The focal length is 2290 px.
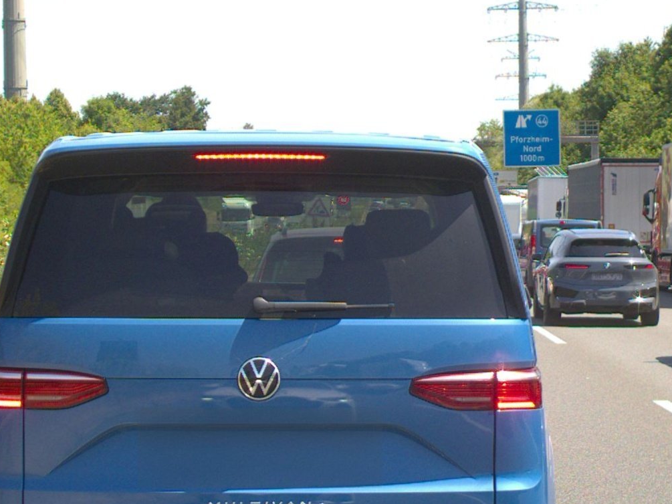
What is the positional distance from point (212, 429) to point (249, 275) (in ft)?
1.58

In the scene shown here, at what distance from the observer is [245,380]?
6838 mm

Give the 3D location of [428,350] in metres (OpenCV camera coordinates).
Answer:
(0.28, 0.30, 6.94)

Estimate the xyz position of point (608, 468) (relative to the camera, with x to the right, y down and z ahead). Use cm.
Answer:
(186, 147, 1559)

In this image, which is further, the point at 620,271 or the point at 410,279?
the point at 620,271

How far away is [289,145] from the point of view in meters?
7.68

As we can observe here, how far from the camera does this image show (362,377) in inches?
273

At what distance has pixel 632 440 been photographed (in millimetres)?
17772

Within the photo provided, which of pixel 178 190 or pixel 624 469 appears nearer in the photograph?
pixel 178 190

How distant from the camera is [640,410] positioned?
20.7m

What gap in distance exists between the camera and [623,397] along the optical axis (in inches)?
886

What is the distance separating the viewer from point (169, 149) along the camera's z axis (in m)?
7.77

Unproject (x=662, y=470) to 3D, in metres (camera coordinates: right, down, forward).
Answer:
(2.22, 1.47, 15.57)

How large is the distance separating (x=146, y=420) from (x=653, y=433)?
1199 centimetres

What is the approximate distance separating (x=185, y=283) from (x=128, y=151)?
519 millimetres

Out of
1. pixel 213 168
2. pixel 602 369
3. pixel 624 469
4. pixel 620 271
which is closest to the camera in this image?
pixel 213 168

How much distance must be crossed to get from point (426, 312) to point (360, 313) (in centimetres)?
23

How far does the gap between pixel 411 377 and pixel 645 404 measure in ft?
49.0

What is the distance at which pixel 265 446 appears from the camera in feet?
23.0

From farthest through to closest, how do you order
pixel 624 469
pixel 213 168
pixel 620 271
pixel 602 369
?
1. pixel 620 271
2. pixel 602 369
3. pixel 624 469
4. pixel 213 168

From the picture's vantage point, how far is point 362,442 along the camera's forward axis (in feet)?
22.9

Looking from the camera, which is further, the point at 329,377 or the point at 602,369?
the point at 602,369

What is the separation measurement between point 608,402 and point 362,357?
48.5 ft
